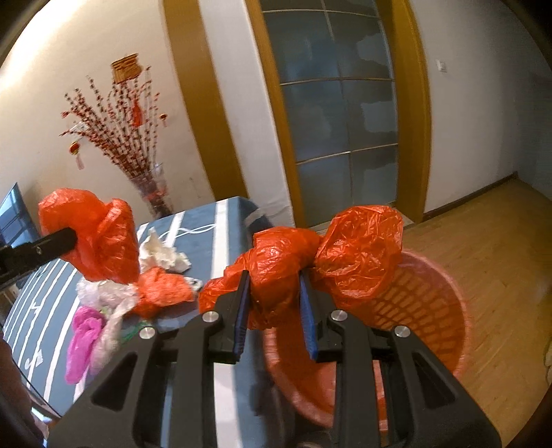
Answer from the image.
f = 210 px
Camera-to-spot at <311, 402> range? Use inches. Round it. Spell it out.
six inches
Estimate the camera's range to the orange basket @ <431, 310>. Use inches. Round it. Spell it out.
ten inches
